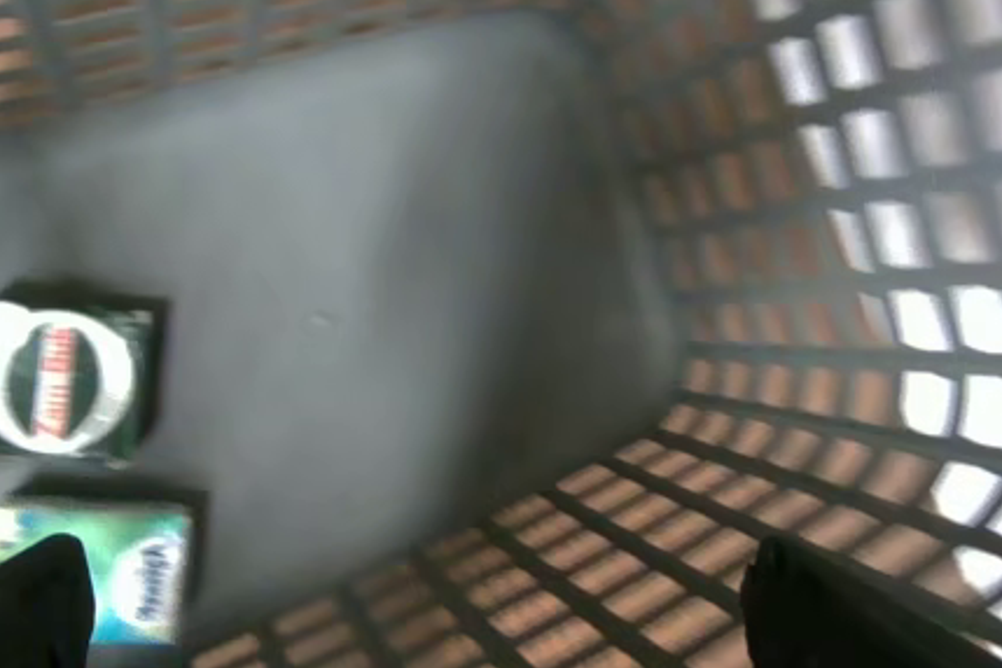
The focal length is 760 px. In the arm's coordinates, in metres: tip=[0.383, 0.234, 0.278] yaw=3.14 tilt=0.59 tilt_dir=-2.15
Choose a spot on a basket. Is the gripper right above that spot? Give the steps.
Basket: pixel (835, 66)
Where the gripper would land: (211, 405)
Gap right in the picture ≈ 0.213 m
Gap up in the picture ≈ 0.133 m
Picture right, in the arm's axes = (cos(yaw), sin(yaw)) = (cos(3.14), sin(3.14)) = (-1.000, 0.002)
Picture up, in the arm's axes = (-sin(yaw), cos(yaw)) = (-0.002, -1.000)
Move = gap right * picture right + gap up * picture up = 0.213 * (-1.000, 0.002) + 0.133 * (-0.002, -1.000) = (-0.213, -0.133) m
Goal = tip + move = (0.383, 0.234) + (-0.213, -0.133) = (0.170, 0.101) m
Length of the move = sqrt((-0.213)^2 + (-0.133)^2) = 0.251 m
Lined up (within 0.02 m)? 0.251 >= 0.02, so no
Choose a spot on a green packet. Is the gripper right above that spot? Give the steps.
Green packet: pixel (66, 339)
Where the gripper would land: (211, 405)
Gap right in the picture ≈ -0.058 m
Gap up in the picture ≈ 0.029 m
Picture right, in the arm's axes = (cos(yaw), sin(yaw)) = (cos(3.14), sin(3.14)) = (-1.000, 0.002)
Picture up, in the arm's axes = (-sin(yaw), cos(yaw)) = (-0.002, -1.000)
Move = gap right * picture right + gap up * picture up = -0.058 * (-1.000, 0.002) + 0.029 * (-0.002, -1.000) = (0.058, -0.029) m
Goal = tip + move = (0.383, 0.234) + (0.058, -0.029) = (0.441, 0.205) m
Length of the move = sqrt(0.058^2 + (-0.029)^2) = 0.065 m
Lined up (within 0.02 m)? 0.065 >= 0.02, so no
